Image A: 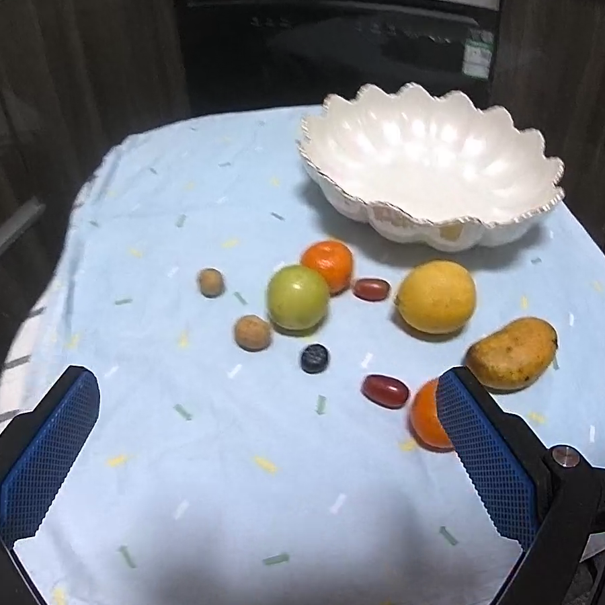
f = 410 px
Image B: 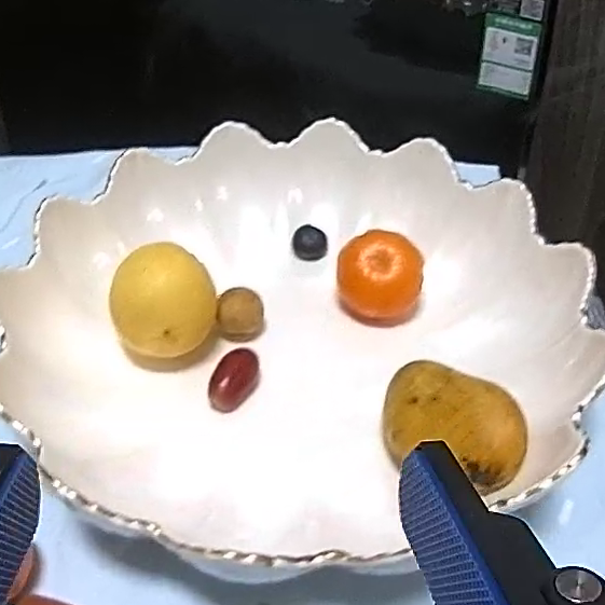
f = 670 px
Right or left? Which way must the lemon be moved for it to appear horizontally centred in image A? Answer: Left
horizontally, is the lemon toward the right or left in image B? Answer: Left
